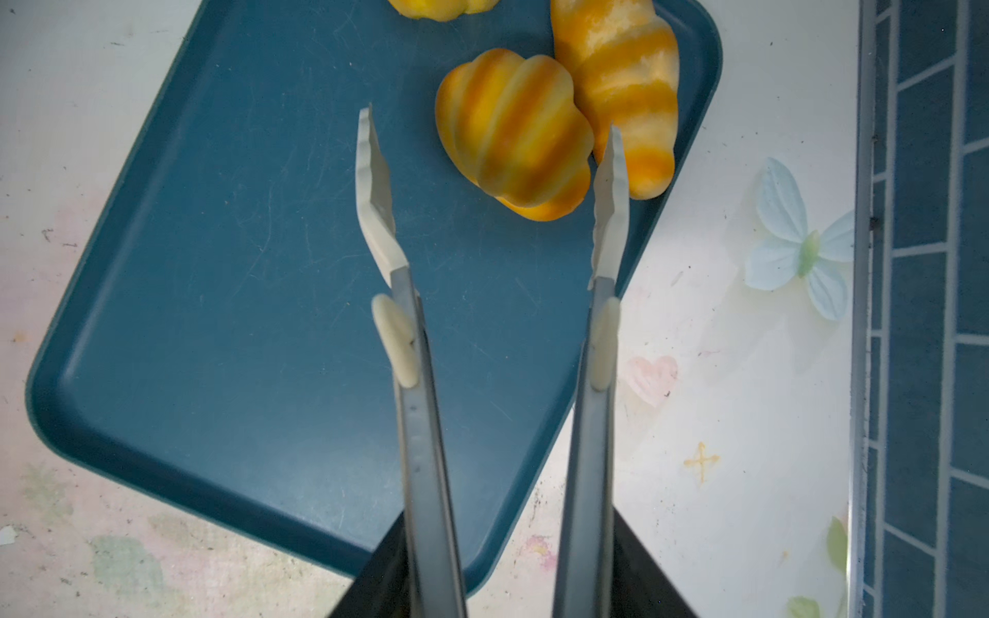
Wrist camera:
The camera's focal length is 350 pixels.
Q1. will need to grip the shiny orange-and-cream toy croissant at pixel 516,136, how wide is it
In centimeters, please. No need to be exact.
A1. 7 cm

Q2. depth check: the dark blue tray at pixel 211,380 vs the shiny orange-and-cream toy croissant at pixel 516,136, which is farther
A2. the dark blue tray

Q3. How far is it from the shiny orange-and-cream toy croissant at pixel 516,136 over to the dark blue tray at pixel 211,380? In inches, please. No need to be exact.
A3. 8 in

